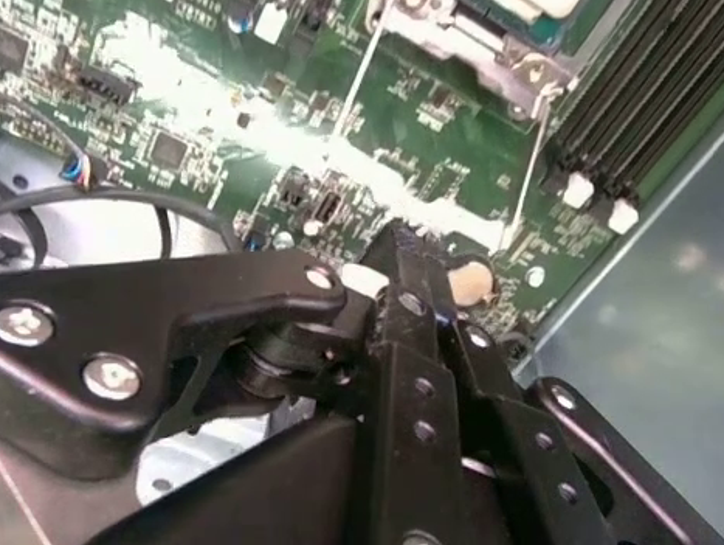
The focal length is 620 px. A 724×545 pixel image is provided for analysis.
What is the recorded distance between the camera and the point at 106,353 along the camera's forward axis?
0.234ft

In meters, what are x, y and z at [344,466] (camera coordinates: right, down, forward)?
(-0.002, 0.025, 0.077)

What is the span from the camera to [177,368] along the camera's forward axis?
0.095 m

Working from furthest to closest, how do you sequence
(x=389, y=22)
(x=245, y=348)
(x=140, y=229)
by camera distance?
(x=140, y=229) > (x=389, y=22) > (x=245, y=348)

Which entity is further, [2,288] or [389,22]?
[389,22]

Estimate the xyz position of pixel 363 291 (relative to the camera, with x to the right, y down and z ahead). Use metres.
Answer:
(0.000, 0.004, 0.131)

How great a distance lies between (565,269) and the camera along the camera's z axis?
0.246 m

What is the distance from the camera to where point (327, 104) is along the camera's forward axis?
21.3 centimetres

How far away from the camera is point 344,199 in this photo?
0.231 metres

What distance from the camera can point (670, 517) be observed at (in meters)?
0.097

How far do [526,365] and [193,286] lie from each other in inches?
7.66

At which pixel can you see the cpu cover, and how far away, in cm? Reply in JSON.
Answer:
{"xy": [473, 42], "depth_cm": 19.5}

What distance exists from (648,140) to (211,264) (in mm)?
177

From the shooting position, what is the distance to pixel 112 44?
203 mm

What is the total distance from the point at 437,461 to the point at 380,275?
6.8 centimetres

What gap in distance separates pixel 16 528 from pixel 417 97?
181 millimetres

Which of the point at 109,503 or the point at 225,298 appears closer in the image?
the point at 109,503

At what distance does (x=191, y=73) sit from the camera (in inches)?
8.17
